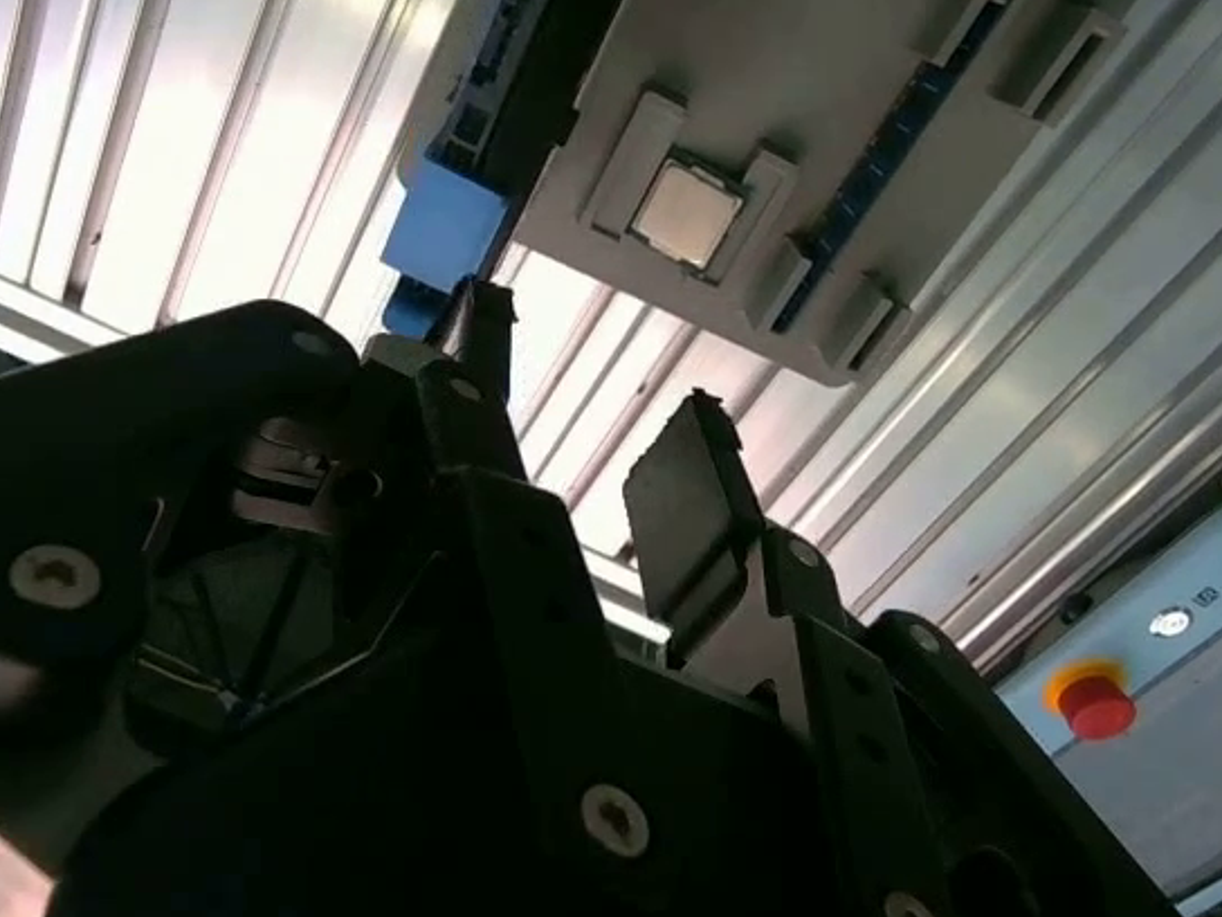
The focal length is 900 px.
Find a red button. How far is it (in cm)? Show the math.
Location: (1097, 711)
Edge pixels: (1083, 680), (1111, 736)
Span in the image = √((1111 − 1083)² + (736 − 680)²) = 63 px
Real span ≈ 2.8 cm
Depth = focal length × real span / span in the image = 900 × 2.8 / 63 = 40.0 cm
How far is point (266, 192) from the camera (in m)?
0.357
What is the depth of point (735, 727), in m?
0.088
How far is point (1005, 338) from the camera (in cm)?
37.4
